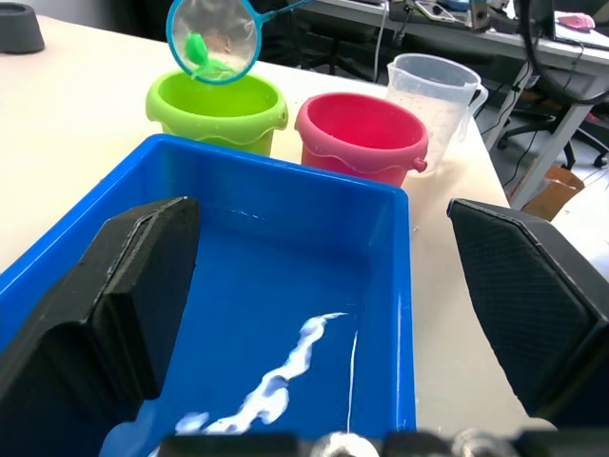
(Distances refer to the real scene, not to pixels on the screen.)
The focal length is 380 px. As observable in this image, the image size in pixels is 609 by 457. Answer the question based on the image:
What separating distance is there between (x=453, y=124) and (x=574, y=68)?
79.3 centimetres

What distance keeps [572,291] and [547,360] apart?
0.013 meters

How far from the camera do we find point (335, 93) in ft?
1.156

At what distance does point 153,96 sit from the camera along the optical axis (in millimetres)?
305

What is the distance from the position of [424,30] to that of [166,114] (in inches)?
36.64

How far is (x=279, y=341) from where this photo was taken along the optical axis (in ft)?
0.760

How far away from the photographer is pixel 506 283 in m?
0.074

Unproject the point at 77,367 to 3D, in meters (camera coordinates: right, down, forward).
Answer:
(-0.035, 0.022, 0.057)

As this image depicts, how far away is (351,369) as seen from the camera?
22.4 centimetres

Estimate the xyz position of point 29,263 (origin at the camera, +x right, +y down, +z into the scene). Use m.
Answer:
(-0.134, 0.017, 0.178)

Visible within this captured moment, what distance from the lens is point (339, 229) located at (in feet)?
0.954

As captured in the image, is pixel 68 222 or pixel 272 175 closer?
pixel 68 222

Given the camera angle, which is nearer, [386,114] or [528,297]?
[528,297]

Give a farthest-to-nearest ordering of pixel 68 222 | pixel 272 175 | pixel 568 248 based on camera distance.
pixel 272 175
pixel 68 222
pixel 568 248

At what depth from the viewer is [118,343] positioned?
61mm

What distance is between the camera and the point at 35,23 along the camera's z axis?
55.8 cm

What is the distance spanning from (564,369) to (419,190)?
39.0 centimetres

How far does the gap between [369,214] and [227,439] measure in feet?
0.800

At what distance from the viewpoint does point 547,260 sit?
0.065 m

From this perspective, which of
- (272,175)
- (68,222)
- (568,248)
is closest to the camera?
(568,248)

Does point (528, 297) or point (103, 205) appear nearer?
point (528, 297)

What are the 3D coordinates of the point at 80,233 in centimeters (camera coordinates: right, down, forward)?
(-12.6, 0.4, 20.6)

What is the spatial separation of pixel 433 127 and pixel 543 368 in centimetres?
40.3
